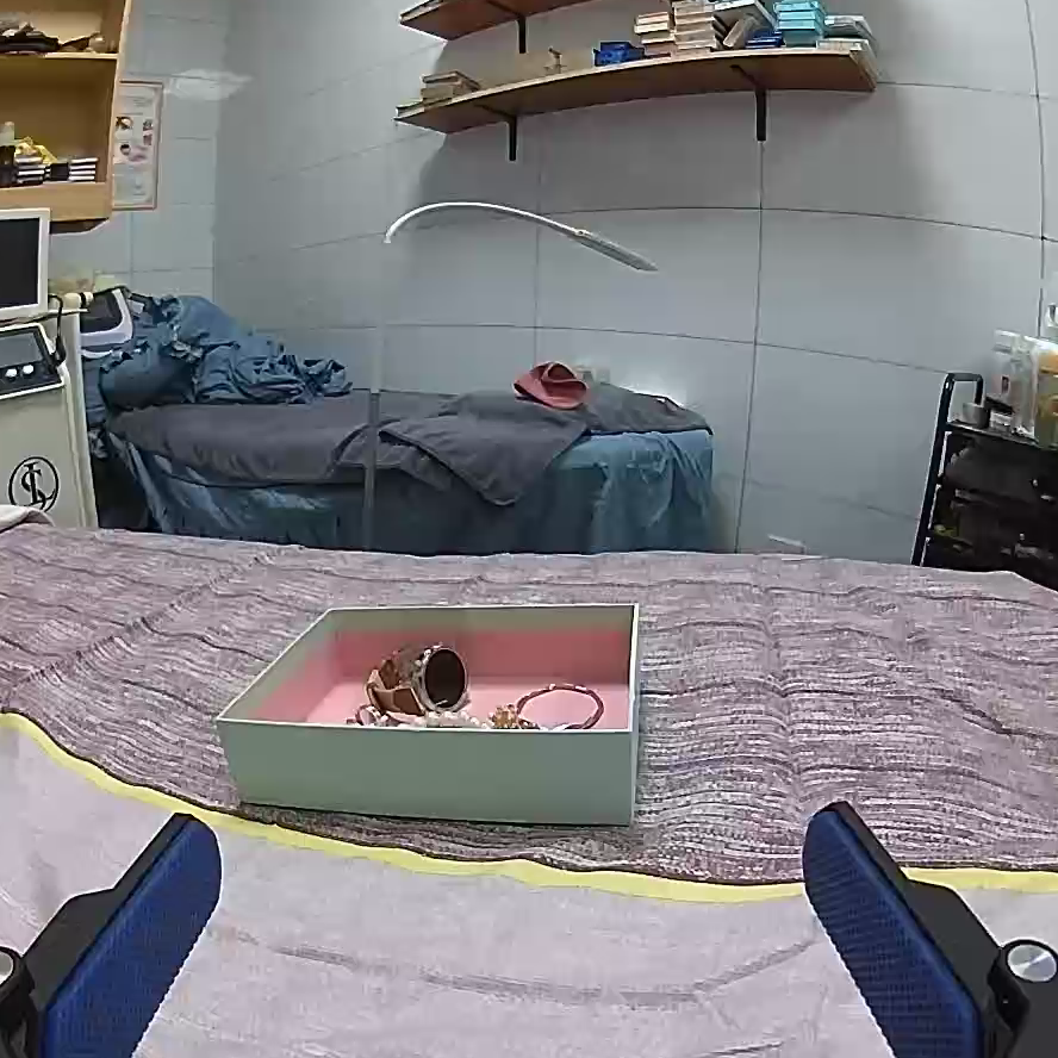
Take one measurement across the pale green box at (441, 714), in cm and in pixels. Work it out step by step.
Real size ≈ 22.6 cm
Endpoints: (219, 714), (638, 714)
Size in the image = 638 - 219 = 419 px
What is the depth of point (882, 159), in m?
1.106
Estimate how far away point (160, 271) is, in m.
2.520
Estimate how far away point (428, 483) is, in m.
1.097
